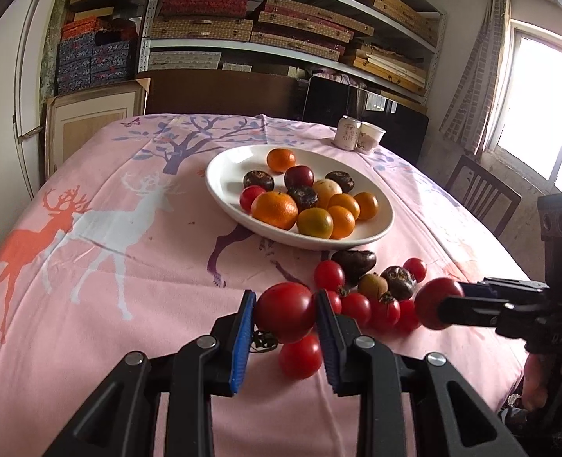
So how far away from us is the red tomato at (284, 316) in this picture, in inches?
4.1
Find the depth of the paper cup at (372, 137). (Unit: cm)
60.9
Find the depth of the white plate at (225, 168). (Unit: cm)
33.0
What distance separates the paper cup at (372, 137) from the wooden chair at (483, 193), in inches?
25.9
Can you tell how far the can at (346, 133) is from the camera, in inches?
23.9
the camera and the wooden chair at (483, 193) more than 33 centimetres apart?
Yes.
